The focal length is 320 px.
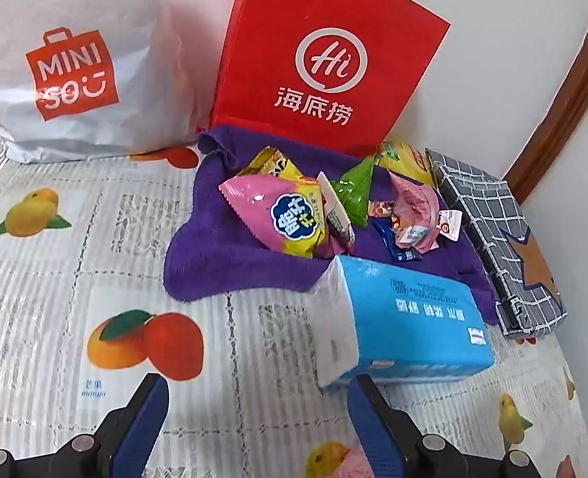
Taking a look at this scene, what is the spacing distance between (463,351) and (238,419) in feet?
0.577

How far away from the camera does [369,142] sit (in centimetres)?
41.1

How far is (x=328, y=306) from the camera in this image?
230 millimetres

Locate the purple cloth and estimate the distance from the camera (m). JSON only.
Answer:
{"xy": [202, 258], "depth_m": 0.221}

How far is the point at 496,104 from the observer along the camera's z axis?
520 millimetres

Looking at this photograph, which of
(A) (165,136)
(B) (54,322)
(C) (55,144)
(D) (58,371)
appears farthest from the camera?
(A) (165,136)

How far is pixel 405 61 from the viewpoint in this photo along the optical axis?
327mm

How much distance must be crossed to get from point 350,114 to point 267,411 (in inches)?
13.48

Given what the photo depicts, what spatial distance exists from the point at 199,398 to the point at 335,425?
9.8cm

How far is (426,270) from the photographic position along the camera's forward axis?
1.167 ft

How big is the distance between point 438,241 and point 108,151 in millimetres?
427

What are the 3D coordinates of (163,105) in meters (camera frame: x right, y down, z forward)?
(-0.133, -0.148, 0.302)

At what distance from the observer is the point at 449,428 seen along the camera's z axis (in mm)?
224

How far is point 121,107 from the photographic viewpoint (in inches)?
10.57

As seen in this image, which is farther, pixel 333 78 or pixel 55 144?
pixel 333 78

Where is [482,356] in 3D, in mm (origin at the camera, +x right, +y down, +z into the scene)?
(162, 89, 222)

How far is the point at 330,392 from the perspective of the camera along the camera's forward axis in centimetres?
21.3

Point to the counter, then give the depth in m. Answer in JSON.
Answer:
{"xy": [30, 300], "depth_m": 0.174}

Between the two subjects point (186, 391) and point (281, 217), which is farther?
point (281, 217)
